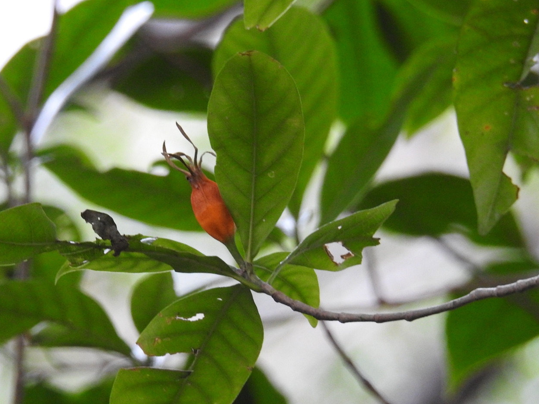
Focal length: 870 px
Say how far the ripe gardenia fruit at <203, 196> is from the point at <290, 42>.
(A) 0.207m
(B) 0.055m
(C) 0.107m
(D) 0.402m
(C)
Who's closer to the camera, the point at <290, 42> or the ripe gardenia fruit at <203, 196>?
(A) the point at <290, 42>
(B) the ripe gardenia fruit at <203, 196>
(B)
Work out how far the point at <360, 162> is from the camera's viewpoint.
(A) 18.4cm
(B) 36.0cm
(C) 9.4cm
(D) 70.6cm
(B)
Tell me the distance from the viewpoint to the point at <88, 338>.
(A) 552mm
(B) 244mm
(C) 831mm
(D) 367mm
(D)
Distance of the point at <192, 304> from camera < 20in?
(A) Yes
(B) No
(A)
